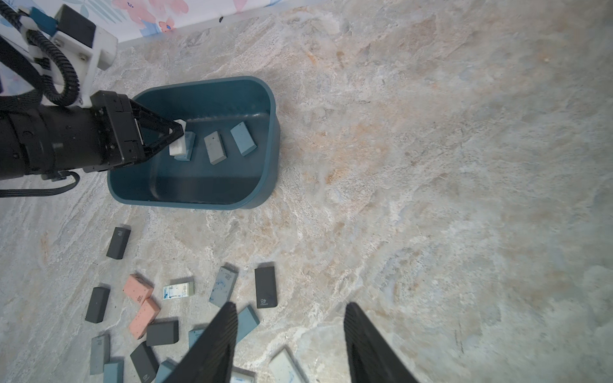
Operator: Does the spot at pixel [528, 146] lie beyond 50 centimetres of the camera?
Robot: no
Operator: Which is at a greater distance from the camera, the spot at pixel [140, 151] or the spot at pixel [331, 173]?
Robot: spot at pixel [331, 173]
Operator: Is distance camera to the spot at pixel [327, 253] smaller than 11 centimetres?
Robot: no
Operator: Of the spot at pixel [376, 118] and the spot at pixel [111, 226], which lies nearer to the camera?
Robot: spot at pixel [376, 118]
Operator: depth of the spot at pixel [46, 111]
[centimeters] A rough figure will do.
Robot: 17
